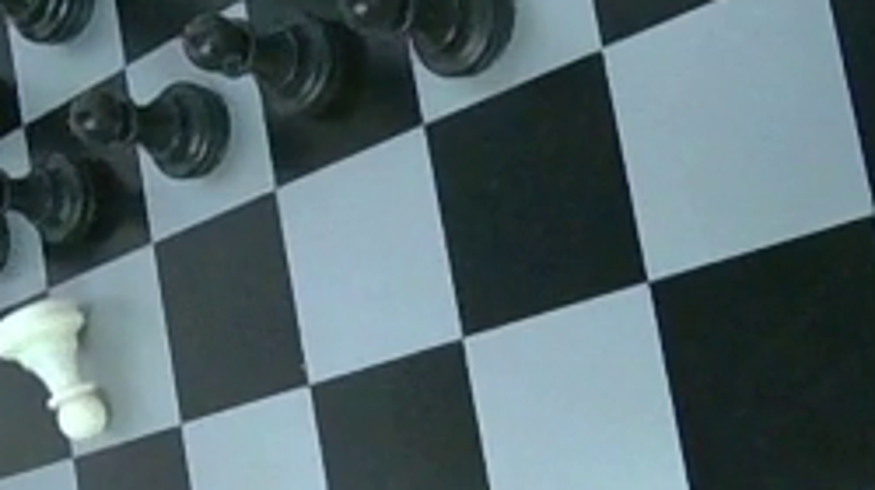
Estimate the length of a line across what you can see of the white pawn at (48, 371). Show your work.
Physical size ≈ 2.3 cm
Edge pixels: (32, 305), (63, 431)
Apparent size = sqrt((63 - 32)^2 + (431 - 305)^2) = 130 px
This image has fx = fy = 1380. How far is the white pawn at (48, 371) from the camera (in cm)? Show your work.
Distance from the camera = focal length * physical size / apparent size = 1380 * 2.3 / 130 = 24.4 cm
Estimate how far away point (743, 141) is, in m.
0.169
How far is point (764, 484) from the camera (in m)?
0.169
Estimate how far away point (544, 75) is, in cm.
18.6
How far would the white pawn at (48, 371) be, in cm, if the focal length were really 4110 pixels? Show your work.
Distance from the camera = focal length * physical size / apparent size = 4110 * 2.3 / 130 = 72.7 cm
